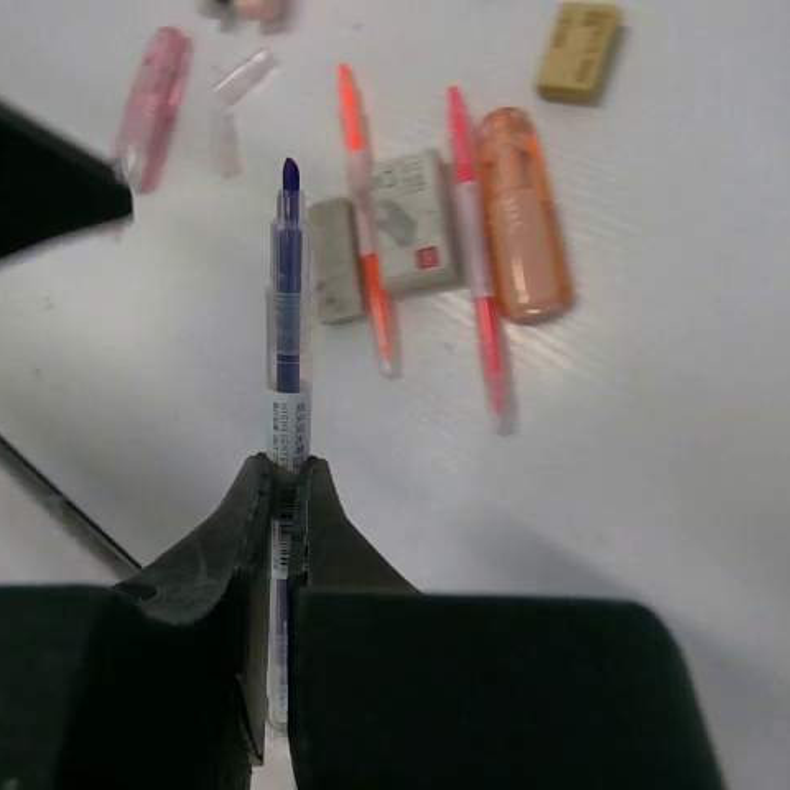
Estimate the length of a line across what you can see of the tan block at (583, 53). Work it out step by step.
Actual size ≈ 2.3 cm
Opposite edges: (550, 42), (609, 62)
Size in the image = √((609 - 550)² + (62 - 42)²) = 62 px
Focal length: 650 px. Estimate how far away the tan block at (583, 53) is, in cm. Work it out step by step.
Depth = focal length · actual size / size in the image = 650 · 2.3 / 62 = 24.1 cm
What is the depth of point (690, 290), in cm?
22.7
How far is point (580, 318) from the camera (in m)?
0.24
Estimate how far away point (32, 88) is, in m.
0.39
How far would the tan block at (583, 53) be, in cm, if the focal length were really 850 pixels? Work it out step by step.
Depth = focal length · actual size / size in the image = 850 · 2.3 / 62 = 31.5 cm
